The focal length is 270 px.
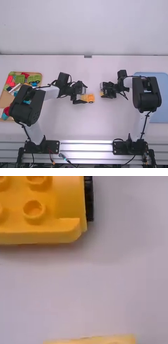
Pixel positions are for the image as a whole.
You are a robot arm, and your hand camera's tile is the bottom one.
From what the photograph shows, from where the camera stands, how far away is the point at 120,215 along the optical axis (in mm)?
130

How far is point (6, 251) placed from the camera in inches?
4.94

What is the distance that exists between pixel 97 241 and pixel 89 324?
39 millimetres

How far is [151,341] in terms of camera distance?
10.3 centimetres

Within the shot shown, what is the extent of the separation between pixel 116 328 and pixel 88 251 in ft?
0.12

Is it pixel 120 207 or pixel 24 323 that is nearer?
pixel 24 323

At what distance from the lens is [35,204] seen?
0.11 meters

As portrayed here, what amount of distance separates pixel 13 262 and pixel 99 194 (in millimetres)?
53

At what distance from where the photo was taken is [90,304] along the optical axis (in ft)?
0.37

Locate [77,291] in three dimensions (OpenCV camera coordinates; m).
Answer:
(-0.002, 0.014, 0.115)

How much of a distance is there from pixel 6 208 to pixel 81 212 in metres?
0.03

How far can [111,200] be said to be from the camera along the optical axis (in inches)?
5.28

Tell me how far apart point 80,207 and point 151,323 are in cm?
5.5

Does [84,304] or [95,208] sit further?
[95,208]

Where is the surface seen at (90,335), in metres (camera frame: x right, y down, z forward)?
(0.003, 0.031, 0.106)

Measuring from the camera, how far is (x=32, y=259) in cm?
12.3

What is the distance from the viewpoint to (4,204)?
0.360 ft

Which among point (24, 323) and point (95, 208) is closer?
point (24, 323)

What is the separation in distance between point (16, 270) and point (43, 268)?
12 mm

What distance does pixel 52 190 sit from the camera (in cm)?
11.1

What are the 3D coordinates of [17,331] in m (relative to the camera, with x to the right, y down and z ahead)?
(-0.027, 0.029, 0.109)
